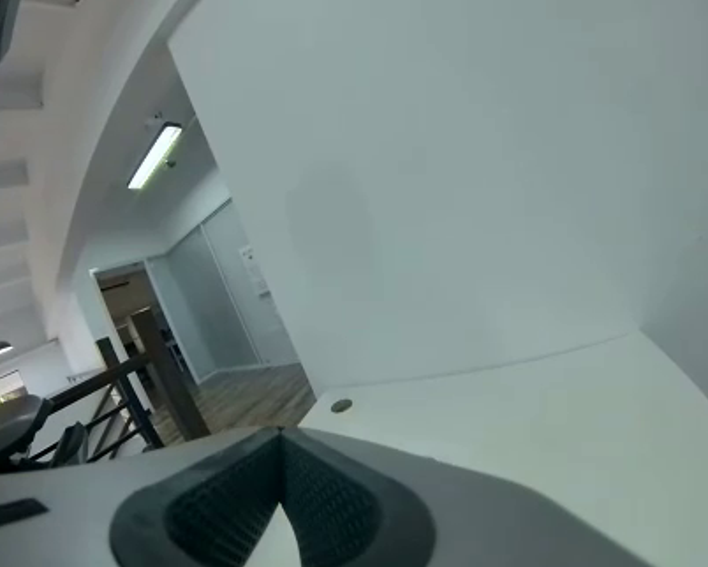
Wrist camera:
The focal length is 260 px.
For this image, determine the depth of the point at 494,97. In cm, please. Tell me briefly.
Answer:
47.3 cm or so.
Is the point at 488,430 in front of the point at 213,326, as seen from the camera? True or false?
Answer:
True.
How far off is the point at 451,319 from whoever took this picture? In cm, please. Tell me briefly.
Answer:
The depth is 62.6 cm.
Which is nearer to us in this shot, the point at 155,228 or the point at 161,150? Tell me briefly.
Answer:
That would be the point at 161,150.
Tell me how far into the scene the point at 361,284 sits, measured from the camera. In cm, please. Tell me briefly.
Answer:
Somewhere near 68.4 cm.
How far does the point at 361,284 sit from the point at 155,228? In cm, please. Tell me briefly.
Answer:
~487.7 cm
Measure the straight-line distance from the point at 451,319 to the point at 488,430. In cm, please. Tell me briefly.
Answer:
About 25.8 cm apart.
